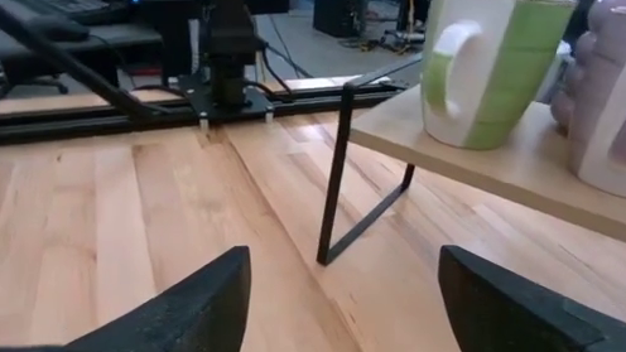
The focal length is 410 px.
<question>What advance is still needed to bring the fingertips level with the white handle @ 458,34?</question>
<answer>It's 6.5 inches.</answer>
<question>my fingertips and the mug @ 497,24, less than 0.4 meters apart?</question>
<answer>yes</answer>
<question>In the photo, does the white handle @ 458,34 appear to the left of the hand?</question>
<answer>no</answer>
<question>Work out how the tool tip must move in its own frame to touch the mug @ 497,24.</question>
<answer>The TCP reaches the mug @ 497,24 after a tool-frame translation of 4.0 inches right, 2.5 inches up and 6.7 inches forward.</answer>
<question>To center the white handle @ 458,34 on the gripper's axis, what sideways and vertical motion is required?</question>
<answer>Move the gripper 3.1 inches right and 2.3 inches up.</answer>
